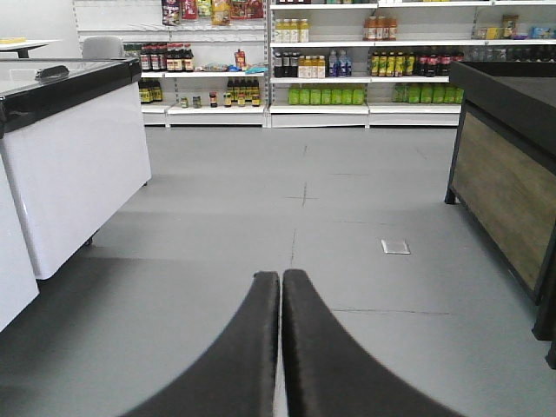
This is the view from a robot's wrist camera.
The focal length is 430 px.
pixel (63, 136) z-depth (m) = 1.29
Euclidean distance pixel (63, 136) to pixel (148, 227) (m) = 1.00
distance from camera to pixel (297, 49) (m) = 3.98
pixel (312, 208) camera range (m) = 2.40
point-to-point distance pixel (279, 226)–pixel (209, 307) (m) = 0.70
camera-nearest of pixel (148, 227) and pixel (209, 307) = pixel (209, 307)
